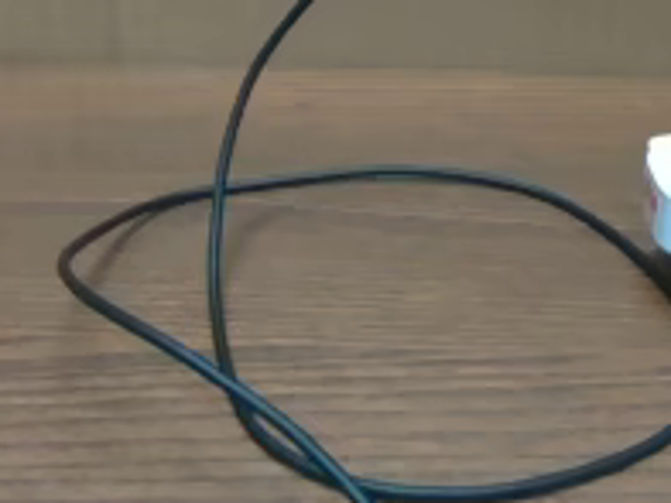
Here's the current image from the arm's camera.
(1) What is the depth value of the spot at (398,347) in cm?
Solution: 41.6cm.
(2) Verify: the spot at (124,254) has smaller depth from the camera than the spot at (361,371).
Solution: Nope.
(3) Say whether the spot at (422,302) is located less than 60cm from the camera that shot this.
Solution: Yep.
(4) Is the distance from the camera to the spot at (501,94) greater than the distance to the spot at (528,210)?
Solution: Yep.
(5) need distance the spot at (422,302) to the spot at (528,210)
(Unit: cm)
Solution: 8.6cm.
